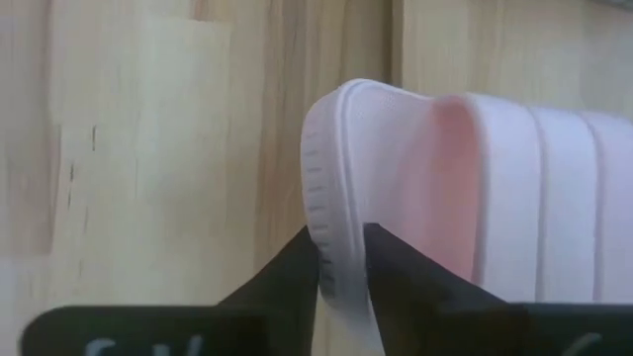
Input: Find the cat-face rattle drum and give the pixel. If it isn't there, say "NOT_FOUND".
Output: NOT_FOUND
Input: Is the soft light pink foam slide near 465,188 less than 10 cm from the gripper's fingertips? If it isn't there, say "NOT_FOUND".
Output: Yes
